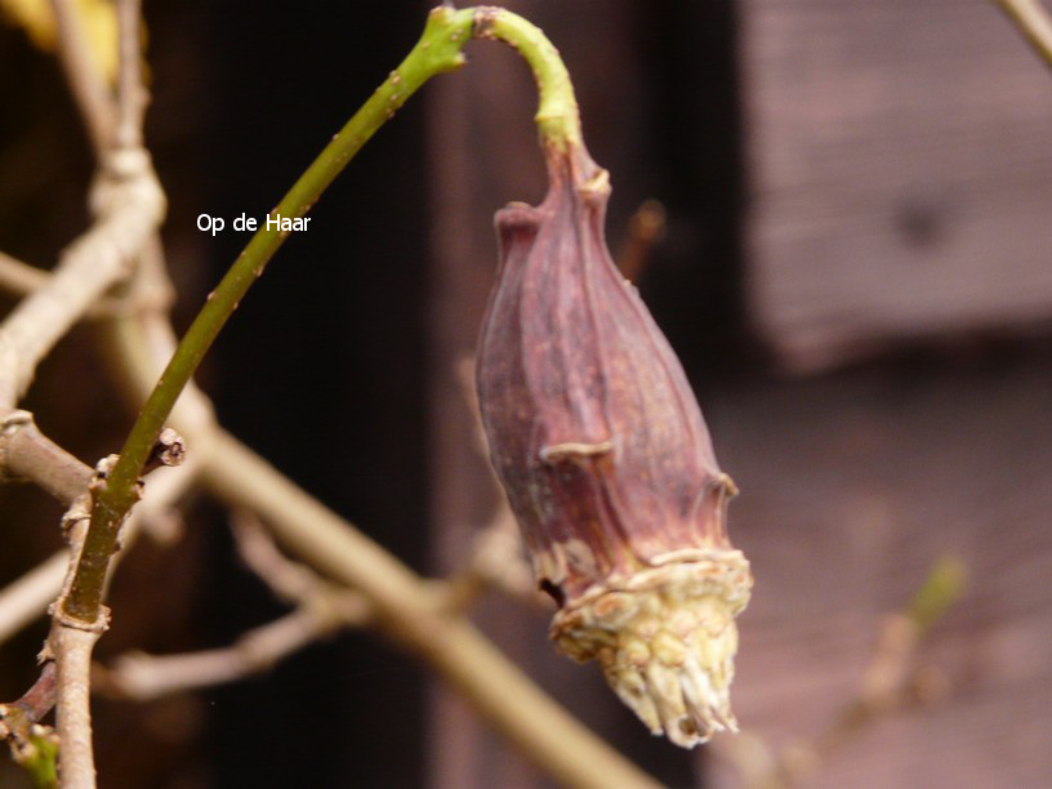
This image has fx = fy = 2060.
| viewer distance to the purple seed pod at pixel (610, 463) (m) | 0.176 |
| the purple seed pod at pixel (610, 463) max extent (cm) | 5.2 |
